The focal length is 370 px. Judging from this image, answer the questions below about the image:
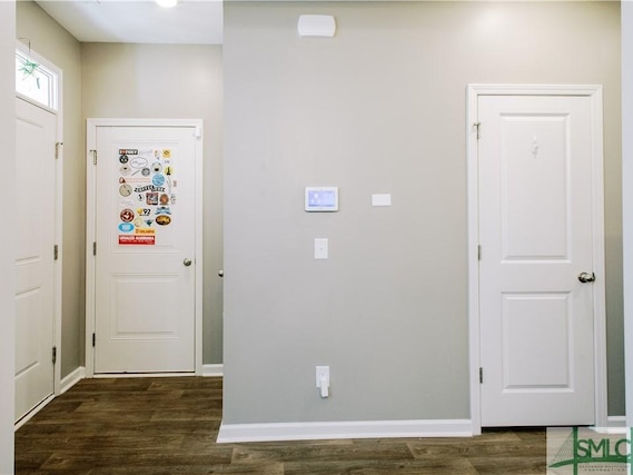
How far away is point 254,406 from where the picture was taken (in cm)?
221

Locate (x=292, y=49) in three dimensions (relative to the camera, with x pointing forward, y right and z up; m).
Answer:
(2.22, -0.15, 1.14)

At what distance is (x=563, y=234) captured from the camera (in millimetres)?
2332

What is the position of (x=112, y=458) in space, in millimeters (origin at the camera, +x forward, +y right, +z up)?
(1973, -1111, -1206)

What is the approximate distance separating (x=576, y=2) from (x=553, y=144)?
35.1 inches

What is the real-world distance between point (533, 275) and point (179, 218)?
265cm

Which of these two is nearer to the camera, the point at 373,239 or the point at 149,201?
the point at 373,239

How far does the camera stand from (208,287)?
313 centimetres

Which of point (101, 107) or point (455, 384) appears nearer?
point (455, 384)

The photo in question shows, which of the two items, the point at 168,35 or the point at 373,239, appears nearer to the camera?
the point at 373,239

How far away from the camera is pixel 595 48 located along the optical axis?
2357 millimetres

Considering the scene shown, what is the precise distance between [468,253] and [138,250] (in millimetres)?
2570

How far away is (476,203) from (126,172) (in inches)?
107

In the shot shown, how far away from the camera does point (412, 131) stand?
7.50ft

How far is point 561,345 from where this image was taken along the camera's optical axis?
7.68 ft

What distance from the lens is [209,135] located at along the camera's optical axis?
123 inches

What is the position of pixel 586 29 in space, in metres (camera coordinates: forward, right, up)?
(2.35, 1.68, 1.30)

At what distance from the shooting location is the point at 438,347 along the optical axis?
2293 mm

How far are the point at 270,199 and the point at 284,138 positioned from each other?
1.25ft

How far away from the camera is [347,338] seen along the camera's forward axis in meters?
2.27

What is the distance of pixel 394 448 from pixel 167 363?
199 cm
